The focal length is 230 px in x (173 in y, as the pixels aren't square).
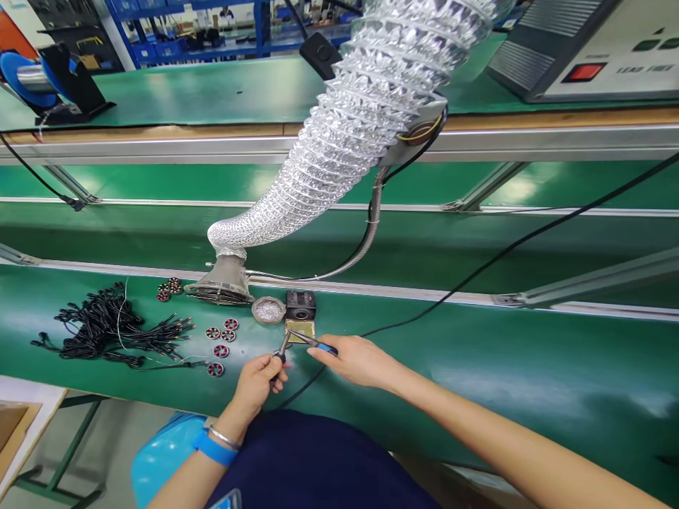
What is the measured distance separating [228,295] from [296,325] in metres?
0.211

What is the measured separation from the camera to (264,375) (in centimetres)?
33.4

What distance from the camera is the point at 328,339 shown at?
1.252 ft

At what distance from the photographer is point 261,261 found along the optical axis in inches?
42.35

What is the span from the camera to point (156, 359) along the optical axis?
42.2 centimetres

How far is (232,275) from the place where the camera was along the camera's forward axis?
0.509 metres

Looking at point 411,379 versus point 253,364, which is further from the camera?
point 253,364

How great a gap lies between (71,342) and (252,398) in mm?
546

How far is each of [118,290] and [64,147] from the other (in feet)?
1.698

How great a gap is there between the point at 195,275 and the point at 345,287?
0.448m

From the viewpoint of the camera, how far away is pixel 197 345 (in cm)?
47.2

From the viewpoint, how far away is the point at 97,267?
21.02 inches

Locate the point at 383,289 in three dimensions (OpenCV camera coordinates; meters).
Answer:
(0.105, 0.127, 0.706)

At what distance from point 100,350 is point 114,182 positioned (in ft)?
3.255

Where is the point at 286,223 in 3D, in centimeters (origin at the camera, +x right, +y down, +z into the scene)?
(-7.0, -5.7, 31.3)

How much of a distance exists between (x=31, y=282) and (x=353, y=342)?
40.59 inches

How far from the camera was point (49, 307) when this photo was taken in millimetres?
403

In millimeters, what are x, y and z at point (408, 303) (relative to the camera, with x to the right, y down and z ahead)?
(171, 179, 746)

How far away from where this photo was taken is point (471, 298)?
0.802 metres
